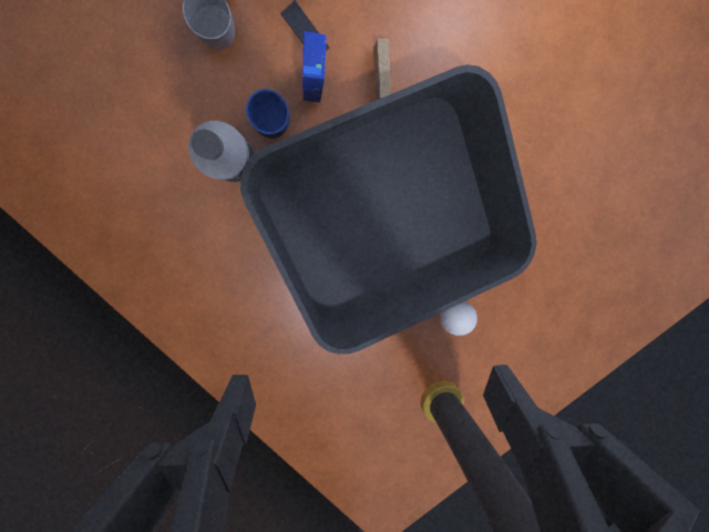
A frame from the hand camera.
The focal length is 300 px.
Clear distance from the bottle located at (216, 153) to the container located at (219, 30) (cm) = 11.6
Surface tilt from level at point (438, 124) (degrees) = 0
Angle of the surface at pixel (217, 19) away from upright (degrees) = 90
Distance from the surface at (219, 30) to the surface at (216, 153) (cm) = 24.0
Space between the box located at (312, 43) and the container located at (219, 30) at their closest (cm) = 10.0
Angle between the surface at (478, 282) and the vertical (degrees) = 1
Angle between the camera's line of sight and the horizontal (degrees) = 74
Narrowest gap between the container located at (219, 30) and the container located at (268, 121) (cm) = 7.8
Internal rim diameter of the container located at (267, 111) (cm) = 5.4
